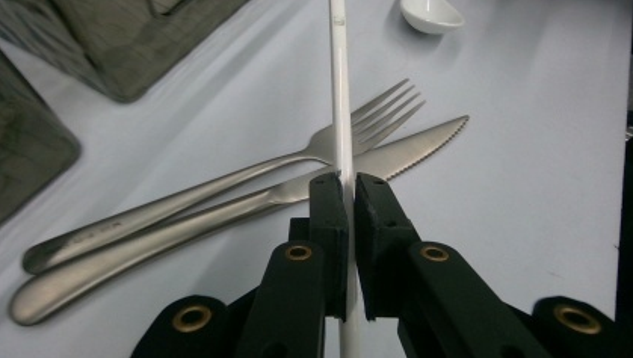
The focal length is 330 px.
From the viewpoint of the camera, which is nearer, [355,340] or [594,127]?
[355,340]

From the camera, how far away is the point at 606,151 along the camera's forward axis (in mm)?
201

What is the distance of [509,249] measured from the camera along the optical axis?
162 mm

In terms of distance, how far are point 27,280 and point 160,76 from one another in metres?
0.11

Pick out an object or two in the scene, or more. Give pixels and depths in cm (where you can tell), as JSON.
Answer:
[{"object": "table", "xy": [526, 225], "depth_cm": 17.0}, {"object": "steel fork", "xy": [224, 183], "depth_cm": 15.5}, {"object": "steel knife", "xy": [247, 206], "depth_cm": 15.0}, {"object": "white chopstick", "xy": [342, 112]}]

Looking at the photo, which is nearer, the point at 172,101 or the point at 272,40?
the point at 172,101

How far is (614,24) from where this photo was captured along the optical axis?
26.5cm

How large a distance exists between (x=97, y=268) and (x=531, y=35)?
310 mm

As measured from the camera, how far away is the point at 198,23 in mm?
184

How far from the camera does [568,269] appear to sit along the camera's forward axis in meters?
0.16

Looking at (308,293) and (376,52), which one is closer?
(308,293)

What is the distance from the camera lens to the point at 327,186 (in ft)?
0.32

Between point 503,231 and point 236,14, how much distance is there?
8.06 inches

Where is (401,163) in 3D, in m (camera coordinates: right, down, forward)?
(0.045, -0.008, 0.175)

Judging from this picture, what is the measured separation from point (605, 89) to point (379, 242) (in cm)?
25.2

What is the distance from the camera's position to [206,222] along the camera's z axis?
14.4cm

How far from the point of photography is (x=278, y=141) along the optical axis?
17.3cm

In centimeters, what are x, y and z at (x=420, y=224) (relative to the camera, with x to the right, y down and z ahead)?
(5.2, 2.2, 16.2)
